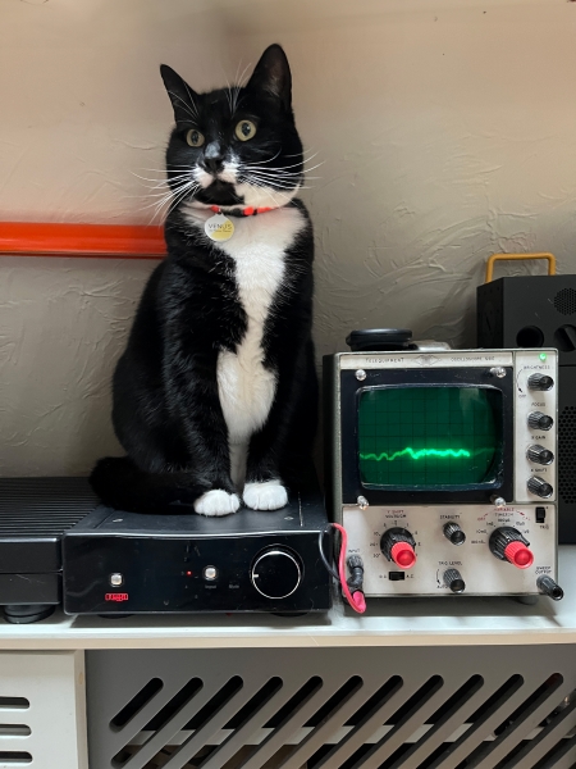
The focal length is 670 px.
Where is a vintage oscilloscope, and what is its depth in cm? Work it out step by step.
Location: (444, 469)
Edges: (391, 351), (503, 592)
Size in pixels = sqrt((503 - 391)^2 + (592 - 351)^2) = 266 px
Actual size ≈ 21.2 cm
Depth = focal length * actual size / size in pixels = 670 * 21.2 / 266 = 53.4 cm
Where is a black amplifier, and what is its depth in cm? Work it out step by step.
Location: (199, 562)
Edges: (65, 569), (329, 546)
Size in pixels = sqrt((329 - 65)^2 + (569 - 546)^2) = 265 px
Actual size ≈ 20.5 cm
Depth = focal length * actual size / size in pixels = 670 * 20.5 / 265 = 51.8 cm
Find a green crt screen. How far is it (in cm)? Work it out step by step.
Location: (429, 436)
Edges: (359, 440), (501, 433)
Size in pixels = sqrt((501 - 359)^2 + (440 - 433)^2) = 142 px
Actual size ≈ 11.5 cm
Depth = focal length * actual size / size in pixels = 670 * 11.5 / 142 = 54.3 cm
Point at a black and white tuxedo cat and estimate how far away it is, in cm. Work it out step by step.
Location: (222, 314)
Edges: (199, 510), (268, 49)
Size in pixels = sqrt((268 - 199)^2 + (510 - 49)^2) = 466 px
Actual size ≈ 45.3 cm
Depth = focal length * actual size / size in pixels = 670 * 45.3 / 466 = 65.1 cm
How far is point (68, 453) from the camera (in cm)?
84.6
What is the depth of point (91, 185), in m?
0.826
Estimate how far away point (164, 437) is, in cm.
66.5
